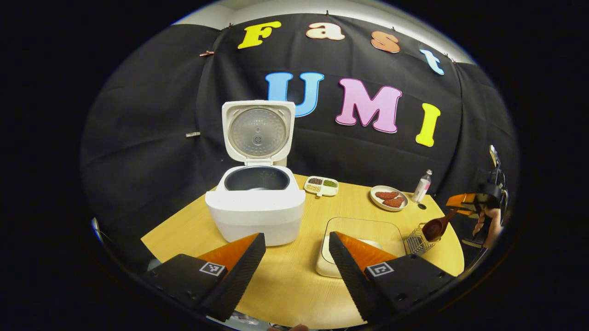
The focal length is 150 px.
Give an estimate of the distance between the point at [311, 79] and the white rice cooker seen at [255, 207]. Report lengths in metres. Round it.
roughly 0.75 m
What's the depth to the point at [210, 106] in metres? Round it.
roughly 0.78 m
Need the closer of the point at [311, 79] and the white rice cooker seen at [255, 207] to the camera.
the white rice cooker seen at [255, 207]
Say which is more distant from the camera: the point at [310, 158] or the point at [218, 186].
the point at [310, 158]
